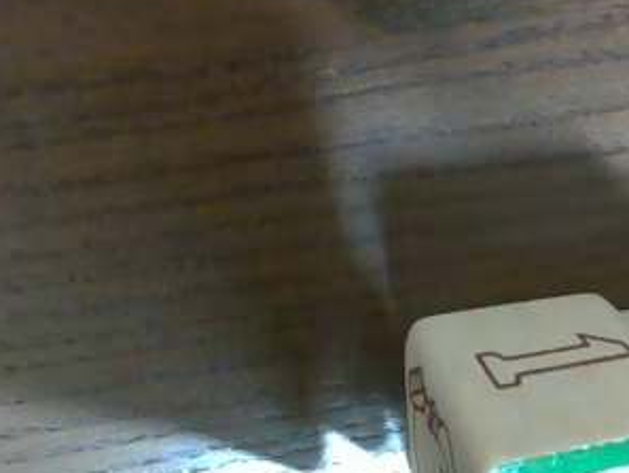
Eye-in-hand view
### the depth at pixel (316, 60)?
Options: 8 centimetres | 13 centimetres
8 centimetres

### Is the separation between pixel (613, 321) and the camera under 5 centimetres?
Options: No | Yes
No

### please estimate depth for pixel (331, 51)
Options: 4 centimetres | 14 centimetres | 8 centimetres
8 centimetres

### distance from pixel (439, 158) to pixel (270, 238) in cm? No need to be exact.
2 centimetres.

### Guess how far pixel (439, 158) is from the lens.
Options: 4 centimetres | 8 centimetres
8 centimetres

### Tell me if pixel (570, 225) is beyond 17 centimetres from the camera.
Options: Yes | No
No

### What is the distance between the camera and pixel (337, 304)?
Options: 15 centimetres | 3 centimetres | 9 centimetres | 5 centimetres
9 centimetres

